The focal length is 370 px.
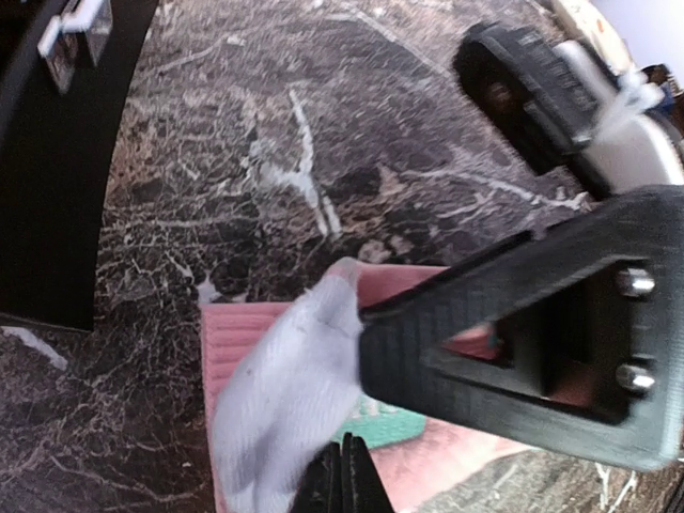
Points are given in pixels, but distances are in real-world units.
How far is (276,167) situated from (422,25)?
158 millimetres

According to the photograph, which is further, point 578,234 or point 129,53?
point 129,53

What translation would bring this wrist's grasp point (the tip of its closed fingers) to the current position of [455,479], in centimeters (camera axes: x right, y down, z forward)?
(4.2, 2.8, 2.0)

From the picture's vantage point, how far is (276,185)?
14.1cm

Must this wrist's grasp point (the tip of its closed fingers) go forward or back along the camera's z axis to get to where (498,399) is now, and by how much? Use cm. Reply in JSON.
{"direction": "back", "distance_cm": 2.2}

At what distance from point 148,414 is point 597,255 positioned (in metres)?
0.135

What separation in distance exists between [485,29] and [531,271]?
0.079m

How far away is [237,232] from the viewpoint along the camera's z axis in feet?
0.430

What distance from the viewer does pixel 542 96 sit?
89mm

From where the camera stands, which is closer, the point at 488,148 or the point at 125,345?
the point at 125,345

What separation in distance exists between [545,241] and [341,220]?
0.289 ft

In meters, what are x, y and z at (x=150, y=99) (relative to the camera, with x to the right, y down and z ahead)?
(-0.076, -0.066, 0.130)

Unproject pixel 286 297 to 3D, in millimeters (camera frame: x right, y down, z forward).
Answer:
(-17, 14, 132)

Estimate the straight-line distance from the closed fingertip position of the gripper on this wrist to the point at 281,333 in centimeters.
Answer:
3.6

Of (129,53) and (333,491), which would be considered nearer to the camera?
(333,491)

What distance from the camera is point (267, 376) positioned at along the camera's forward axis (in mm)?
86

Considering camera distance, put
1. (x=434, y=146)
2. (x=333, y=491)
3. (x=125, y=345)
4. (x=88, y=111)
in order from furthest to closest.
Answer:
1. (x=434, y=146)
2. (x=125, y=345)
3. (x=88, y=111)
4. (x=333, y=491)

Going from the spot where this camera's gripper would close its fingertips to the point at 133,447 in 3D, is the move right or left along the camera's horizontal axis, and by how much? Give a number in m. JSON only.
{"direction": "left", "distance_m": 0.069}

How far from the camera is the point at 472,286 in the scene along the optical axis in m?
0.072

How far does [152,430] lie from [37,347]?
0.162 ft

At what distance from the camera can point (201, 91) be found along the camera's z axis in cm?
14.0

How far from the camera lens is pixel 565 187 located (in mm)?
217

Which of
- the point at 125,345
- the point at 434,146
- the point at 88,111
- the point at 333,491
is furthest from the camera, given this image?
the point at 434,146

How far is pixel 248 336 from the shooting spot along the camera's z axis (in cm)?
10.7

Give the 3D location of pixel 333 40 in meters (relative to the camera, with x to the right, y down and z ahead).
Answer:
(0.001, -0.117, 0.173)

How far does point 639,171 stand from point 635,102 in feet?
0.073

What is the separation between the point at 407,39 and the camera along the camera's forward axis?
0.195 meters
